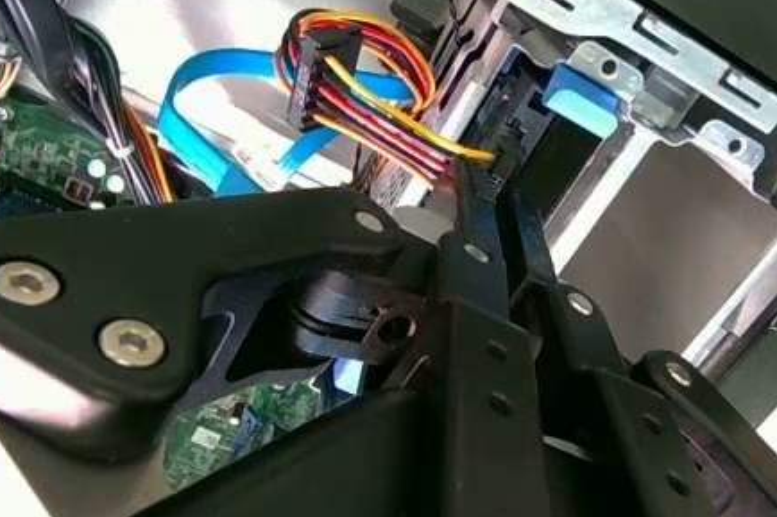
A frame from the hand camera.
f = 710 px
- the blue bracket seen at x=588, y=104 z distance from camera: 15.1 cm
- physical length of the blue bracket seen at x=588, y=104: 1.7 cm
